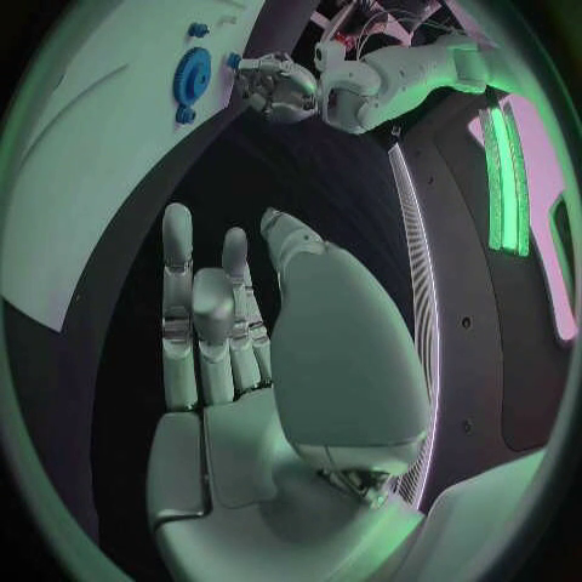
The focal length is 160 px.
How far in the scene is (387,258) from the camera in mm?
1302

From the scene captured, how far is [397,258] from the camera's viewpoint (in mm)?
1404

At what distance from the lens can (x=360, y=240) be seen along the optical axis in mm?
1152

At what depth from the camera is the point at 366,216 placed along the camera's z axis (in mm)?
1258

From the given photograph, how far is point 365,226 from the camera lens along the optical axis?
1.221 m

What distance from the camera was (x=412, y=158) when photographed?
1649 mm

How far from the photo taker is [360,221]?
1201 millimetres
